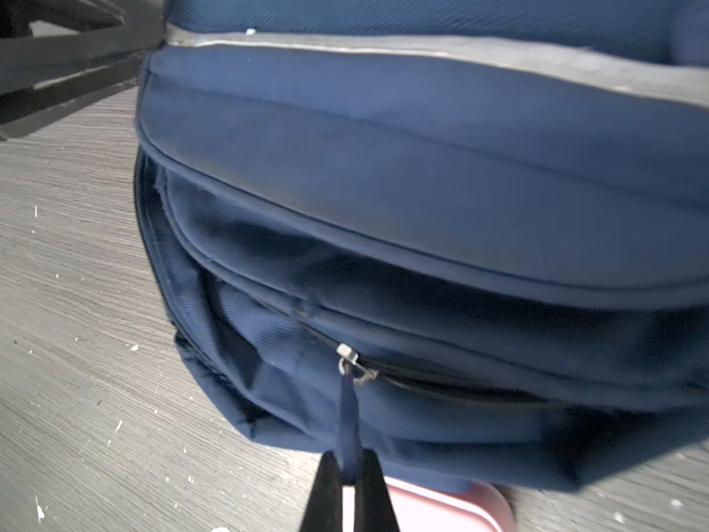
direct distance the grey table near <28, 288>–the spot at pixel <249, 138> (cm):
37
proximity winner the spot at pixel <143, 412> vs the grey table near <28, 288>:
spot at pixel <143, 412>
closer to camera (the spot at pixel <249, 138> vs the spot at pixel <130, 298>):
spot at pixel <249, 138>
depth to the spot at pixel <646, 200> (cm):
8
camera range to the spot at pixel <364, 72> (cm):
11
